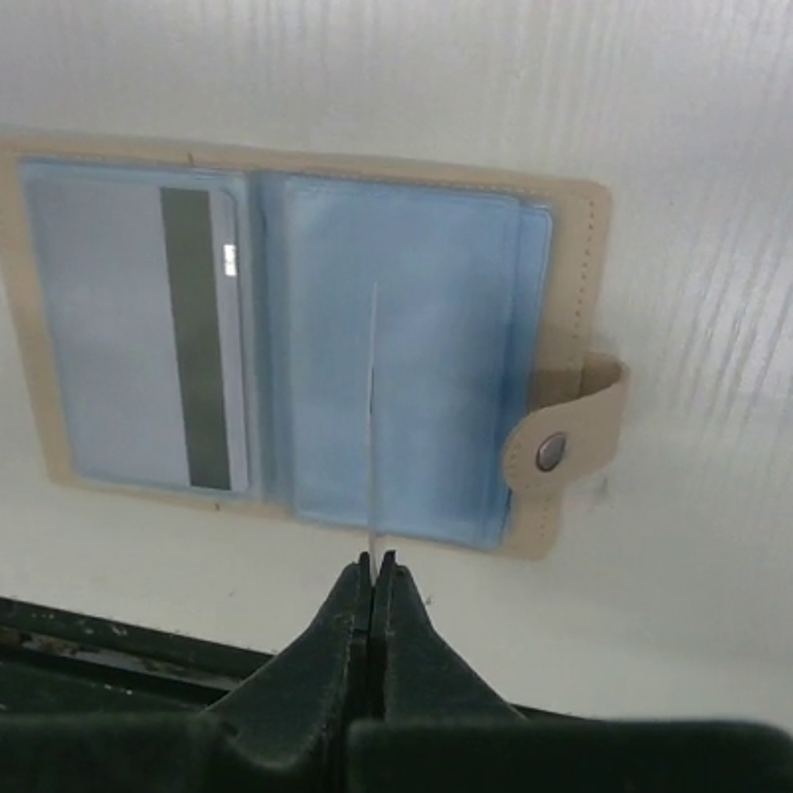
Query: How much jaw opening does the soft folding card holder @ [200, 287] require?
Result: About 100 mm
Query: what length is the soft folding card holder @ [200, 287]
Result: About 171 mm
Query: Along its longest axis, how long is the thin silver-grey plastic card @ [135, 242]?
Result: About 90 mm
